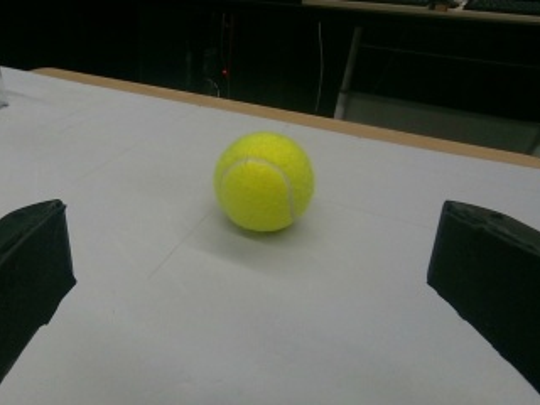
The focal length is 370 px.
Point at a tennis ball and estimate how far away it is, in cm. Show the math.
Pixel: (262, 169)
Opposite edges: (215, 181), (313, 181)
Size in the image = 313 - 215 = 98 px
Physical size ≈ 6.2 cm
Depth = focal length × physical size / size in the image = 370 × 6.2 / 98 = 23.4 cm
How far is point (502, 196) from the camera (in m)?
0.310
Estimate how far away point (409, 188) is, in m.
0.315
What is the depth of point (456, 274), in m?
0.084
